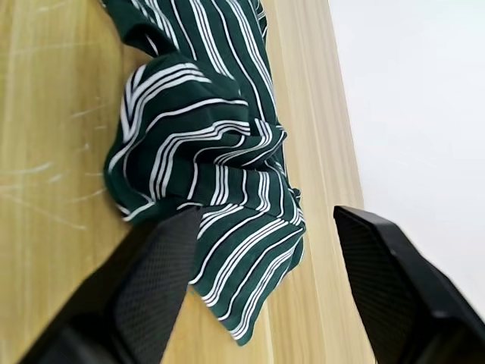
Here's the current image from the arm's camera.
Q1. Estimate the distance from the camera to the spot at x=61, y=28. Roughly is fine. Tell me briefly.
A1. 110 mm or so.

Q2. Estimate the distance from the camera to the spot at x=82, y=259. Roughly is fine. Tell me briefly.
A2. 105 mm or so.

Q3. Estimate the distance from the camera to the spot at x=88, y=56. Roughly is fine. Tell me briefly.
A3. 117 mm or so.

